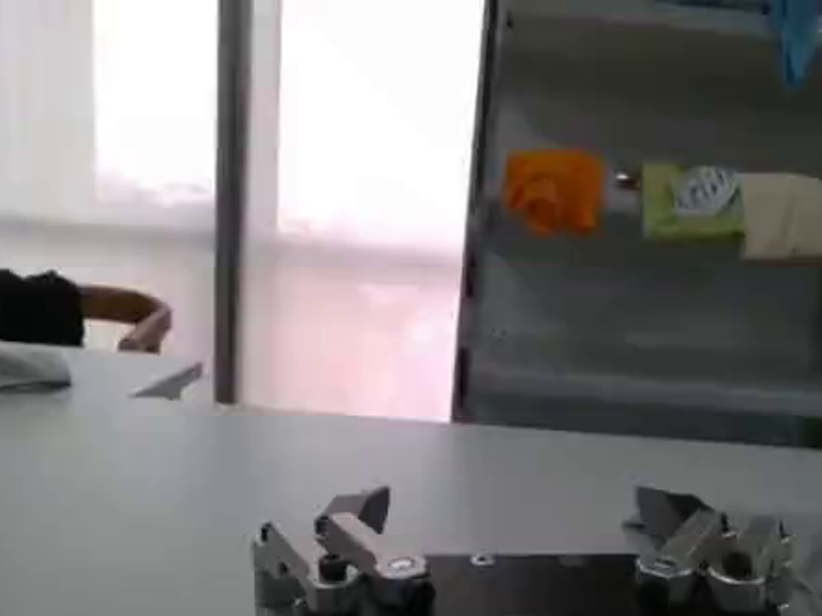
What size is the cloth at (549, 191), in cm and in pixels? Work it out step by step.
Real size: about 18.6 cm
Opposite edges: (503, 191), (603, 191)
Size in pixels = 603 - 503 = 100 px
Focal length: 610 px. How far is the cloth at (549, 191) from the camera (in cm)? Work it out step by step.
Distance from the camera = focal length * real size / size in pixels = 610 * 18.6 / 100 = 113.5 cm
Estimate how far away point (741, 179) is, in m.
1.157
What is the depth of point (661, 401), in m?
1.194
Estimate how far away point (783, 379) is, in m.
1.339
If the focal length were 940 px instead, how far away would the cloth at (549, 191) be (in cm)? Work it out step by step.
Distance from the camera = focal length * real size / size in pixels = 940 * 18.6 / 100 = 174.8 cm
